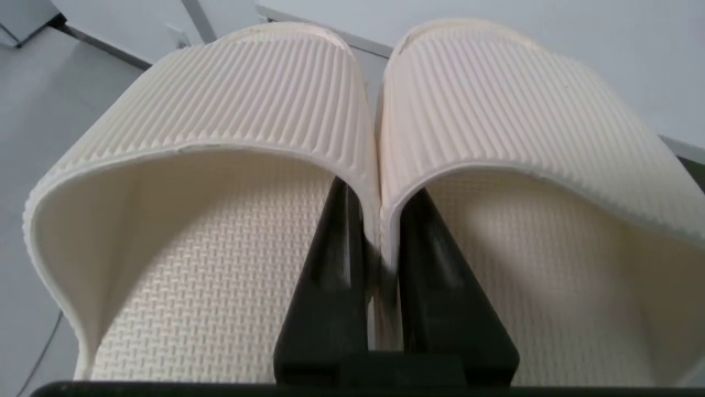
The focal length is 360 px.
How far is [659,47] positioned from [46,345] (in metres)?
1.579

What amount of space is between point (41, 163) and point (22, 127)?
0.257 metres

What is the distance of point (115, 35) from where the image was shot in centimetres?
145.5

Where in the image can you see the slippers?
(220, 143)

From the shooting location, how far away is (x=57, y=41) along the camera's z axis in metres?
1.748

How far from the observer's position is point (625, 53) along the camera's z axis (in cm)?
24.3

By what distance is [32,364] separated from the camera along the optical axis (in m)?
1.114

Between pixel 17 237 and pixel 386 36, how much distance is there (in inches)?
64.02

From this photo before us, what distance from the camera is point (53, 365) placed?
1.108m

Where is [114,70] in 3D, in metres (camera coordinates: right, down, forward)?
(-1.062, -0.564, 1.613)

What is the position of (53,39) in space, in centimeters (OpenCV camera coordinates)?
(-145.3, -76.4, 176.0)

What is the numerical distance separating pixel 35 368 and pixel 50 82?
1.244m

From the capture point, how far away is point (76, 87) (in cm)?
160.2

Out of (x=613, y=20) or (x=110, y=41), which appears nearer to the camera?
(x=613, y=20)

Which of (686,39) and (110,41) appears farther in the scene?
(110,41)

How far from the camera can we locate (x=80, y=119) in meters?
1.520

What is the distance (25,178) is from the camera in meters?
1.426
